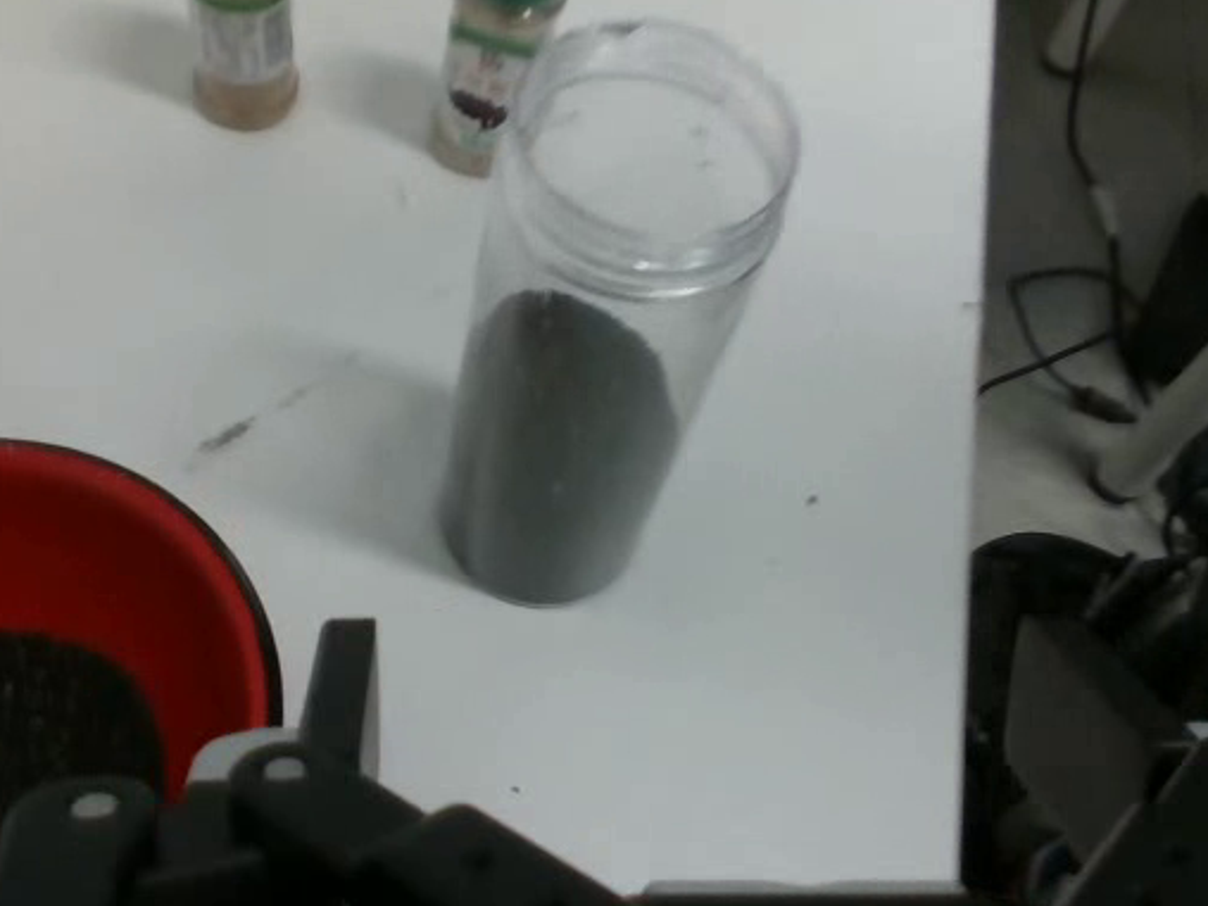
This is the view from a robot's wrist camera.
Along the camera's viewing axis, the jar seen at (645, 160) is 13in out.
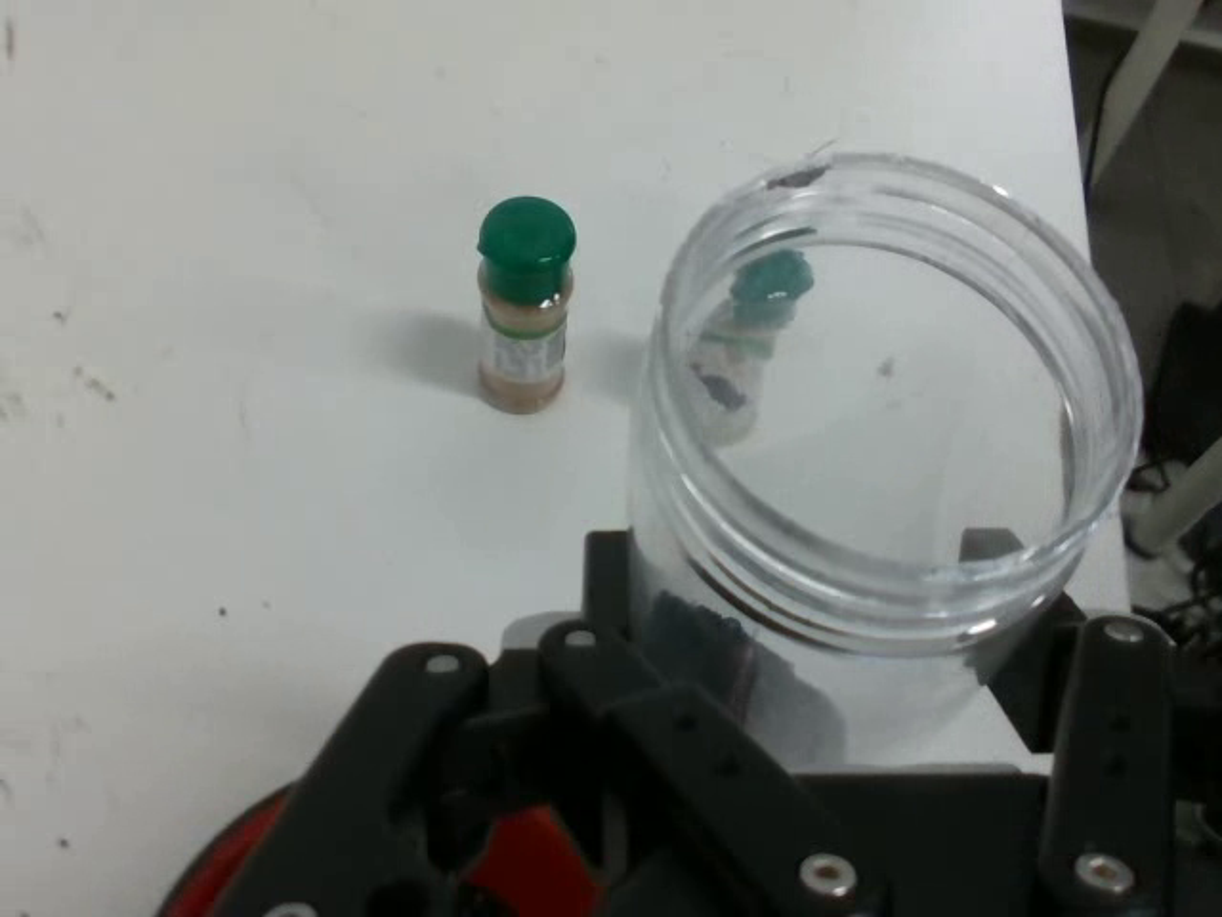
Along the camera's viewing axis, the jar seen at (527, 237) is 17in out.
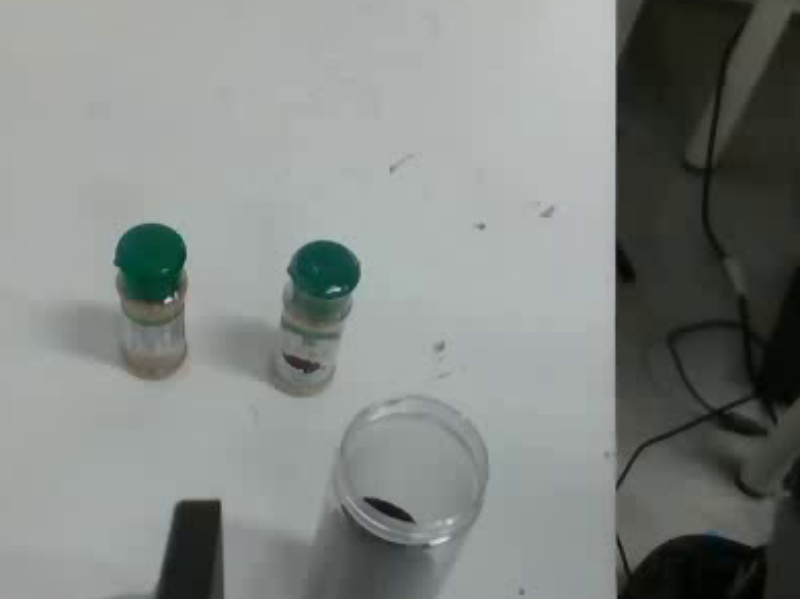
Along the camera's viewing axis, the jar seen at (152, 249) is 25in out.
